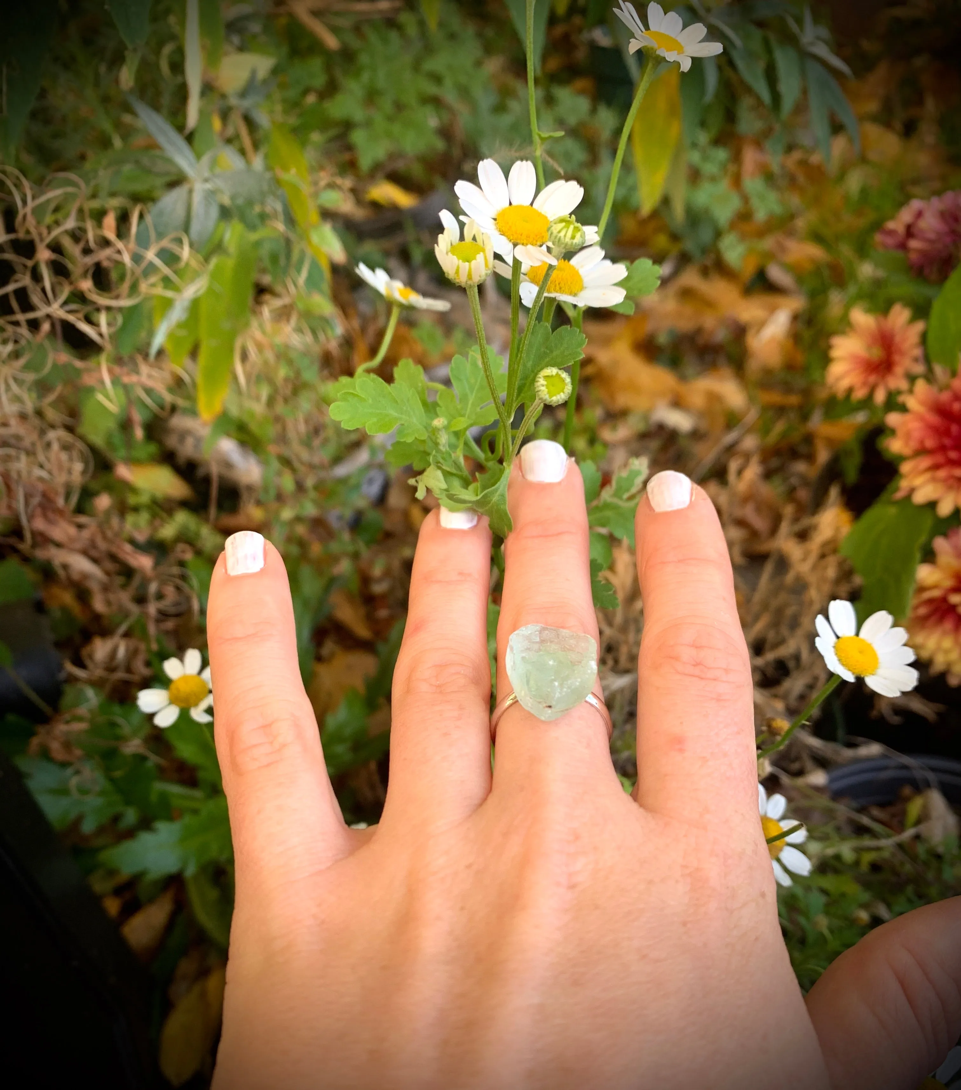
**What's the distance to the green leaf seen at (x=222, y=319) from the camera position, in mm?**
Approx. 323 millimeters.

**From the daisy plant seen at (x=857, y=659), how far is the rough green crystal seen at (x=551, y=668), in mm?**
Approx. 84 millimeters.

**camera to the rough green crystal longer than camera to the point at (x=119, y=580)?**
No.

